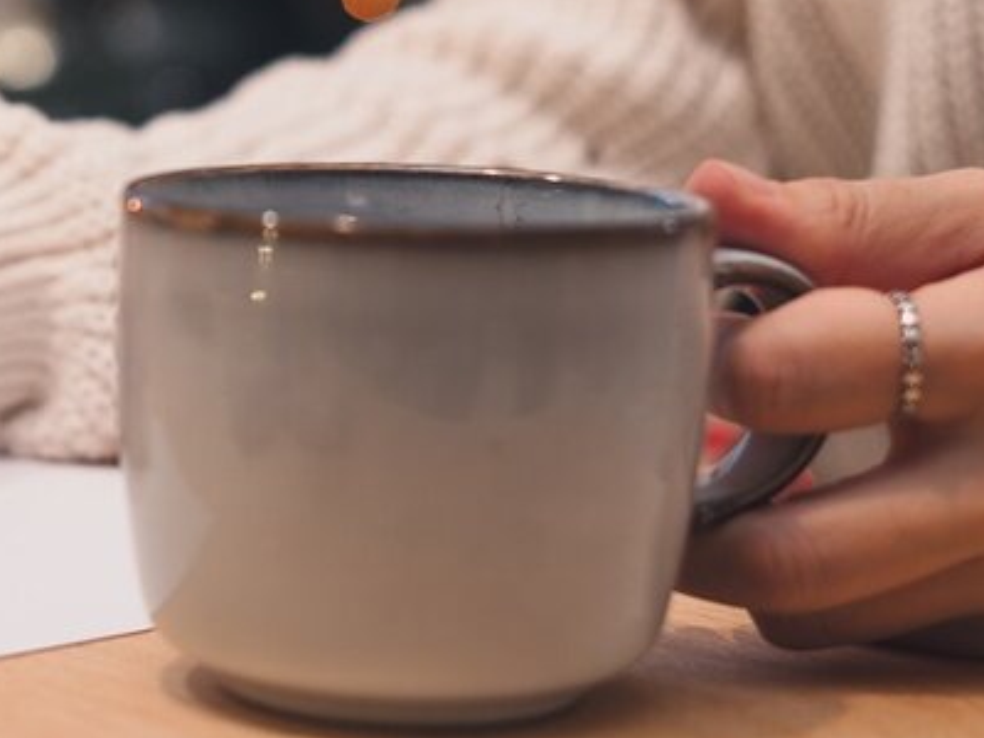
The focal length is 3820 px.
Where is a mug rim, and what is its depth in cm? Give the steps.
Position in the image: (353, 227)
Opposite edges: (121, 198), (712, 212)
Span in pixels = sqrt((712 - 121)**2 + (212 - 198)**2) = 591 px
Real span ~ 9.7 cm
Depth = focal length * real span / span in pixels = 3820 * 9.7 / 591 = 62.7 cm
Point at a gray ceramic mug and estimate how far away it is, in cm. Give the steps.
Position in the image: (424, 429)
Opposite edges: (121, 439), (813, 434)
Span in pixels = sqrt((813 - 121)**2 + (439 - 434)**2) = 692 px
Real span ~ 11.3 cm
Depth = focal length * real span / span in pixels = 3820 * 11.3 / 692 = 62.4 cm
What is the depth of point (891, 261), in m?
0.71
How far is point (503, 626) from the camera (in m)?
0.63
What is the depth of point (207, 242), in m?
0.63
